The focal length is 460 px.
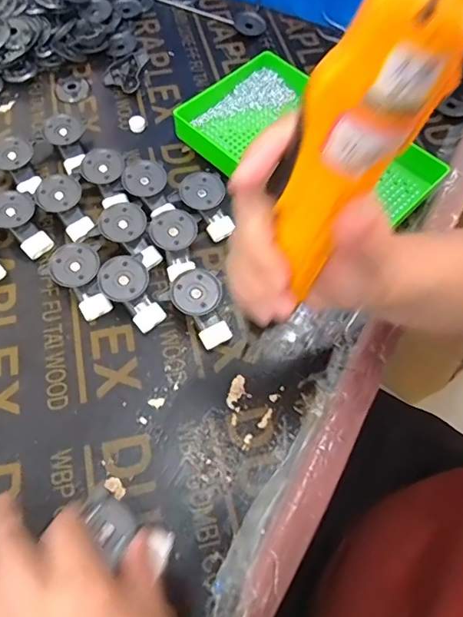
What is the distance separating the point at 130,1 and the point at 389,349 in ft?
1.843

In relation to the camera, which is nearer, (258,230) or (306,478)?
(258,230)

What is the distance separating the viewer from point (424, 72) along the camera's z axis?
0.151 metres

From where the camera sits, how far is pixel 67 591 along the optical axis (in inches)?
9.87

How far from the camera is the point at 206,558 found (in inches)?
13.27

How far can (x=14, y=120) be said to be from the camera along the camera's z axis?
1.643ft

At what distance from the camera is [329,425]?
1.219 feet

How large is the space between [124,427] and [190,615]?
0.134m

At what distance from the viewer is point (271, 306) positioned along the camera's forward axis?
0.242 meters

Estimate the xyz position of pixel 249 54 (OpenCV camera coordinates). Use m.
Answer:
(0.023, -0.327, 0.577)

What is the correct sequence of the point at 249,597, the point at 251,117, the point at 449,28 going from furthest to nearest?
the point at 251,117, the point at 249,597, the point at 449,28

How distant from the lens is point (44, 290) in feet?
1.354

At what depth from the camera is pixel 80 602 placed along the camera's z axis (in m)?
0.248

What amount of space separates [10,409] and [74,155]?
0.263 metres

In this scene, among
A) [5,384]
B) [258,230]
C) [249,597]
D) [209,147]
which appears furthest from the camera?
[209,147]

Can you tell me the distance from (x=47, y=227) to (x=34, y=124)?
14.3 cm

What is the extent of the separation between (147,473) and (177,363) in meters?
0.090

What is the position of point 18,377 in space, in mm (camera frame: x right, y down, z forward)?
(-179, 57, 380)

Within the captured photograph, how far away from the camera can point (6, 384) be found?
37.7 cm

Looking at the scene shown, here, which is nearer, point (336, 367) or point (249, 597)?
point (249, 597)

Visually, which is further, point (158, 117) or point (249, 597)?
point (158, 117)

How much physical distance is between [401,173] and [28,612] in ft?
1.563

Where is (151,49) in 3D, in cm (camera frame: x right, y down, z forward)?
(-10.2, -33.1, 56.4)
